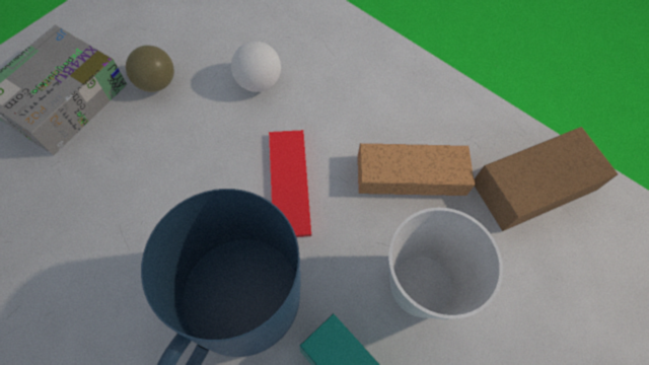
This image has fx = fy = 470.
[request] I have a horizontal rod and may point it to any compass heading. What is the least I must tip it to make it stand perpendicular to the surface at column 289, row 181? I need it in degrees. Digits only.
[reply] 90
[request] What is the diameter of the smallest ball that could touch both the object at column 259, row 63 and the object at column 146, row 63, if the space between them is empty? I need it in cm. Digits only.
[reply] 5.4
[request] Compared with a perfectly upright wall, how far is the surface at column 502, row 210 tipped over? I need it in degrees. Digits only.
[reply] 0
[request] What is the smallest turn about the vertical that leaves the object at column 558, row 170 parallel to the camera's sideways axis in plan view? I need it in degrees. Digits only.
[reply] 23
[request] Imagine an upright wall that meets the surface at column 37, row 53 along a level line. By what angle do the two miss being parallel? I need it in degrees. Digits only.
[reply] 90
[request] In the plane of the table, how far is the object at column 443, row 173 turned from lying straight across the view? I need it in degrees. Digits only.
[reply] 0
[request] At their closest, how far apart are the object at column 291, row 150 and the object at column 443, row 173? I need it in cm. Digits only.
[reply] 4.4
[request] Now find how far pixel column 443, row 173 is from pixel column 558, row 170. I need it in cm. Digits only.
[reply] 9.4
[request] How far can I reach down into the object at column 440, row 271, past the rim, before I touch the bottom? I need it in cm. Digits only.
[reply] 7.0
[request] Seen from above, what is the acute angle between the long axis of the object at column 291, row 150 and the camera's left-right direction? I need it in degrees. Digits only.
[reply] 85
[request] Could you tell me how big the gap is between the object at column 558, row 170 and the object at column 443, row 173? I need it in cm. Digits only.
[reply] 0.6
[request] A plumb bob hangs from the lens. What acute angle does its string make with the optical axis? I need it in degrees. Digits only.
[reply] 26
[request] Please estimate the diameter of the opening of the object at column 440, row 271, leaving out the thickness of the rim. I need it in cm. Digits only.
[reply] 7.2
